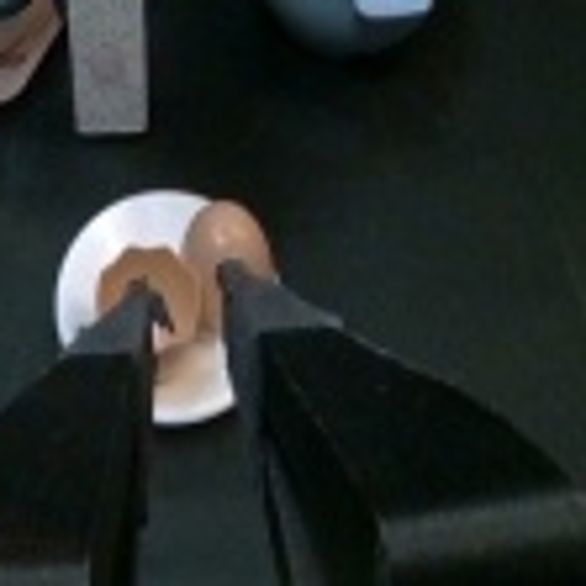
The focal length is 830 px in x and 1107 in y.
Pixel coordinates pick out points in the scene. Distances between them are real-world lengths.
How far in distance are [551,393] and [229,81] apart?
0.196 meters

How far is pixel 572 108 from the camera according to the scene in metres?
0.465

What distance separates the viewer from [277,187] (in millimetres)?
407

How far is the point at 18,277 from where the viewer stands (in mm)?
361

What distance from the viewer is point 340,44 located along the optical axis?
43.8cm

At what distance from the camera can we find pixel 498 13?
500 mm

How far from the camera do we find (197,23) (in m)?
0.463

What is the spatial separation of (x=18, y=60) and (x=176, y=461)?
194mm

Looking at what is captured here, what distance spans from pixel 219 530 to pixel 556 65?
0.954 ft

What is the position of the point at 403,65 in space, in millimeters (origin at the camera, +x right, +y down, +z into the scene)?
(61, -95, 466)

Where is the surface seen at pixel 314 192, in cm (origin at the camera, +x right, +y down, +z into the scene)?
(1.0, -3.7, 41.0)

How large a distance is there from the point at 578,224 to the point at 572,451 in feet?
0.328

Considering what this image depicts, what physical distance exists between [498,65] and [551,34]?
0.145 ft

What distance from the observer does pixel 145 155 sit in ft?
1.335

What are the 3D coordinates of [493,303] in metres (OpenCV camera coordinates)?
(0.089, 0.003, 0.390)

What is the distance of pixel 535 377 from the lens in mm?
374

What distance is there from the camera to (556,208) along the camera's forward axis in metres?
0.425
